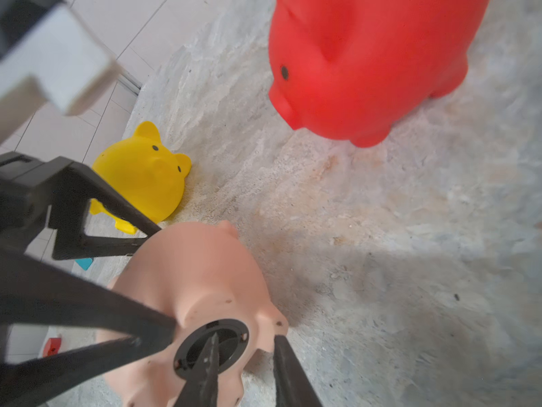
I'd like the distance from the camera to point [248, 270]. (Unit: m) Its depth is about 0.138 m.
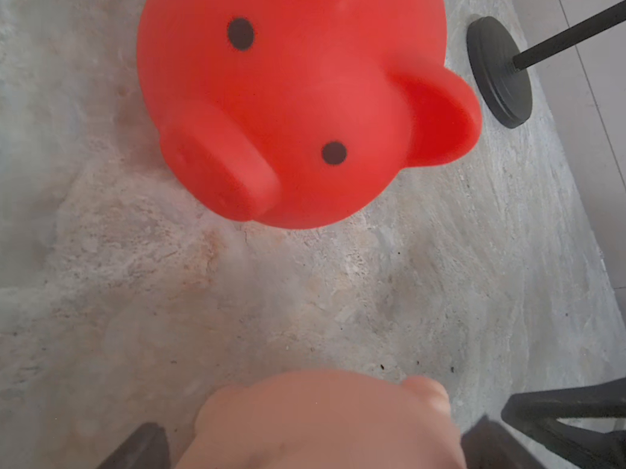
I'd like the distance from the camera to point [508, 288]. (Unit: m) Its depth is about 0.342 m.
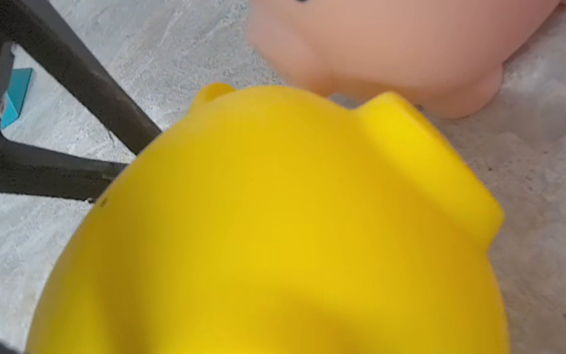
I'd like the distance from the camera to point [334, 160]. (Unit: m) Its depth is about 0.083 m.
